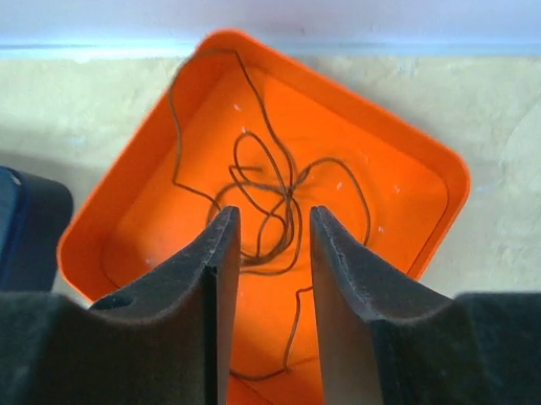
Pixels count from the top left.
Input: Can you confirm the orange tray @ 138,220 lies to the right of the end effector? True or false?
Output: False
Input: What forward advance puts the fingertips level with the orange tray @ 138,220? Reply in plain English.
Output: Moving straight along its axis, the tool tip reaches the level of the orange tray @ 138,220 after 0.090m.
